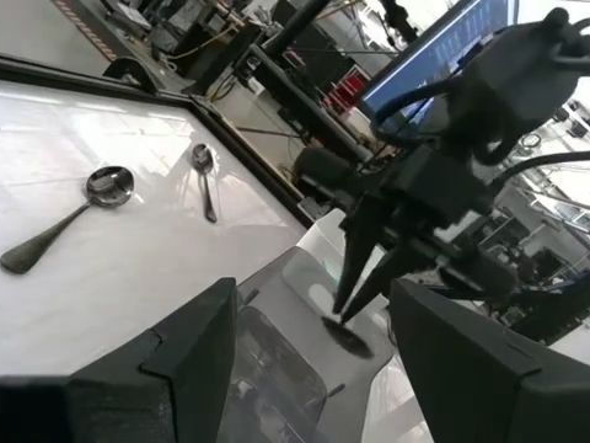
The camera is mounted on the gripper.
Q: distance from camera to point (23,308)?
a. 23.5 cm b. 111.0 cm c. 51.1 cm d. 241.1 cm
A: a
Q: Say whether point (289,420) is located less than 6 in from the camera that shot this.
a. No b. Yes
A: a
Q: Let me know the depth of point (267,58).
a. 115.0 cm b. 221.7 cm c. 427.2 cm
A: a
